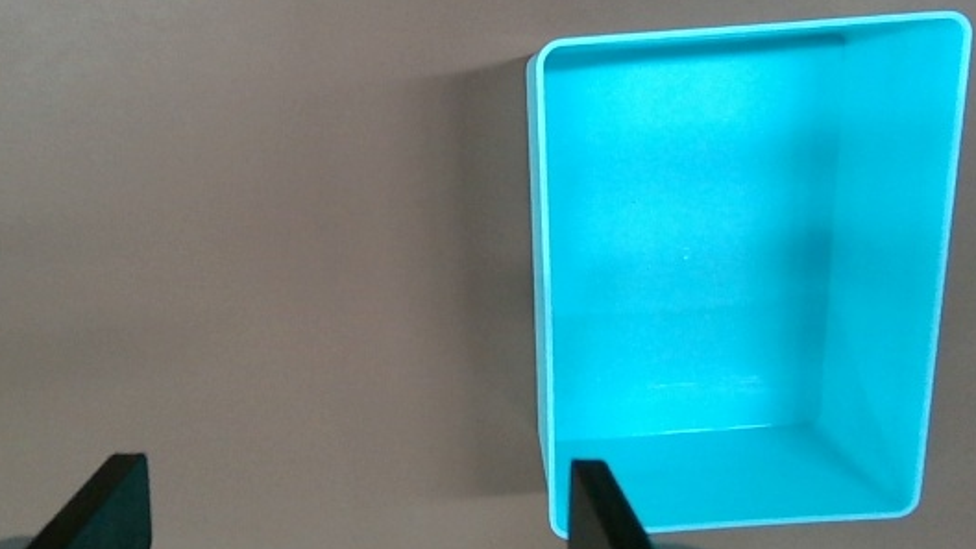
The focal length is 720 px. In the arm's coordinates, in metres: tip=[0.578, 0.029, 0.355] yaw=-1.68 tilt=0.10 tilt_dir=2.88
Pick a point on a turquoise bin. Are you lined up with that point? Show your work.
Turquoise bin: pixel (544, 268)
Where the gripper would land: (400, 191)
Offset right in the image ~ 0.089 m
Offset up in the image ~ -0.031 m
Image right, in the arm's axes = (cos(yaw), sin(yaw)) = (cos(-1.68), sin(-1.68)) = (-0.109, -0.994)
Image up, in the arm's axes = (-sin(yaw), cos(yaw)) = (0.994, -0.109)
Move = offset right * image right + offset up * image up = 0.089 * (-0.109, -0.994) + (-0.031) * (0.994, -0.109) = (-0.041, -0.085) m
Target = tip + move = (0.578, 0.029) + (-0.041, -0.085) = (0.537, -0.056) m
Length of the move = sqrt((-0.041)**2 + (-0.085)**2) = 0.094 m
Lined up (within 0.02 m)? 0.094 >= 0.02, so no
